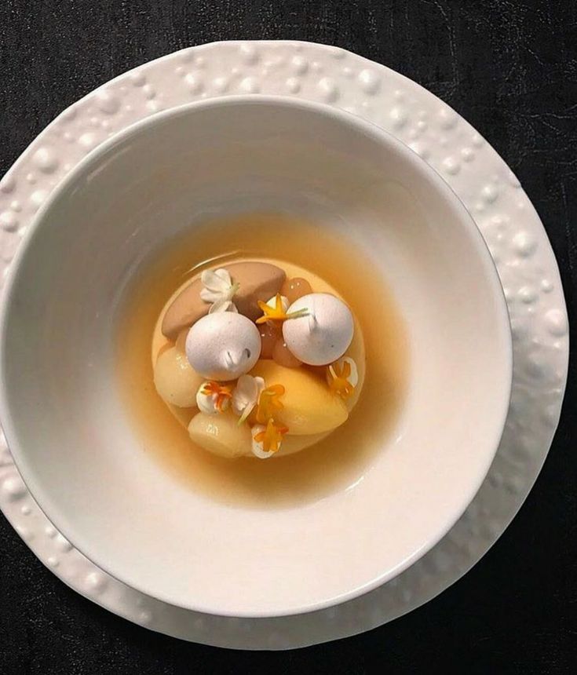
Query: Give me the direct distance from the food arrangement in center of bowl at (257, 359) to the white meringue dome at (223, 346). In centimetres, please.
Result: Close to 2.4 centimeters.
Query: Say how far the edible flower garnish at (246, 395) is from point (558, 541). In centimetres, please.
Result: 14.5 centimeters or so.
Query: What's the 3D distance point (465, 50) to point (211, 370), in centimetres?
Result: I'd say 17.1 centimeters.
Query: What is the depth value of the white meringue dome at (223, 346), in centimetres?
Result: The camera is 40.4 centimeters from the white meringue dome at (223, 346).
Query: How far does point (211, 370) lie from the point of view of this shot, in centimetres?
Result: Roughly 40.9 centimeters.
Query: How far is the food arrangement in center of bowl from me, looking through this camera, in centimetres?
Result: 42.4 centimeters from the camera.
